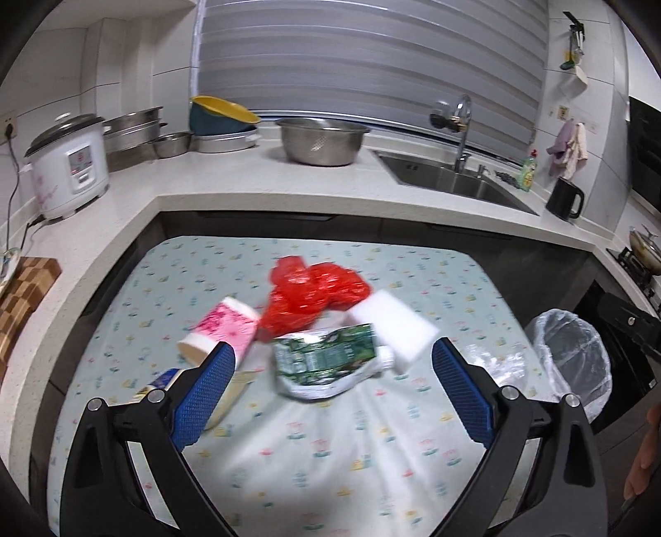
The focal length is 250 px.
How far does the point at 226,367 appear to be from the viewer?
96 mm

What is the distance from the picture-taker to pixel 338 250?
46.1 cm

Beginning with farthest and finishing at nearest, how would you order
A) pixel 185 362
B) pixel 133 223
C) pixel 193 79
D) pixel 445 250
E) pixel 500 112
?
pixel 500 112 → pixel 193 79 → pixel 445 250 → pixel 133 223 → pixel 185 362

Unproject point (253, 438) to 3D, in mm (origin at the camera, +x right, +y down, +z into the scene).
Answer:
(-76, 165, 198)

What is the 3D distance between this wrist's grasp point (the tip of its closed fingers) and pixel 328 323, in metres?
0.20

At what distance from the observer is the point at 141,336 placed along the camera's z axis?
0.27 meters

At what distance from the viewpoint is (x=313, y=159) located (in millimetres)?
629

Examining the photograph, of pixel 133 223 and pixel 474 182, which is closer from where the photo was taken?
pixel 133 223

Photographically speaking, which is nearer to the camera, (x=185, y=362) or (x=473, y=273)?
(x=185, y=362)

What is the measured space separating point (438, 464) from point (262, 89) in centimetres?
117.8

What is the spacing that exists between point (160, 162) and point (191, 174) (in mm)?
245

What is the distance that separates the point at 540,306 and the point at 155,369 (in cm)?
129.2

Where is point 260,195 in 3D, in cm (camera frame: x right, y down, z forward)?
(-14.1, -14.4, 47.4)

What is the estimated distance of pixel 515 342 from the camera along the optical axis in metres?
0.31

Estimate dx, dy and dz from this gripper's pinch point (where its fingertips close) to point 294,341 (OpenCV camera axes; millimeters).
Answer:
(-40, 45, 137)

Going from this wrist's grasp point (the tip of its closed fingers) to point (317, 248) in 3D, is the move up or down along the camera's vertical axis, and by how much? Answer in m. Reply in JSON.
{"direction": "up", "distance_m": 0.070}

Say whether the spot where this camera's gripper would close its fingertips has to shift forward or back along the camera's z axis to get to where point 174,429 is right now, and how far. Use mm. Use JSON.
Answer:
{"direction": "back", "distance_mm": 75}

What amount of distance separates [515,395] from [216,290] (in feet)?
1.23

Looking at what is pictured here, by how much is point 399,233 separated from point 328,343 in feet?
1.21

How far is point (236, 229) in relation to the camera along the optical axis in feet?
1.68

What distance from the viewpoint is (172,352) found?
0.854ft

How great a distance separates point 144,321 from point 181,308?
64 mm

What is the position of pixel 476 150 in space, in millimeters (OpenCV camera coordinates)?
(719, -586, 1016)

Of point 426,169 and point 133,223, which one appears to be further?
point 426,169

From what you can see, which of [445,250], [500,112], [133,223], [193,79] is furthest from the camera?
[500,112]

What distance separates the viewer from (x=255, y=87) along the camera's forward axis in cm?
80.5

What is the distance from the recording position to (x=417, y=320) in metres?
0.30
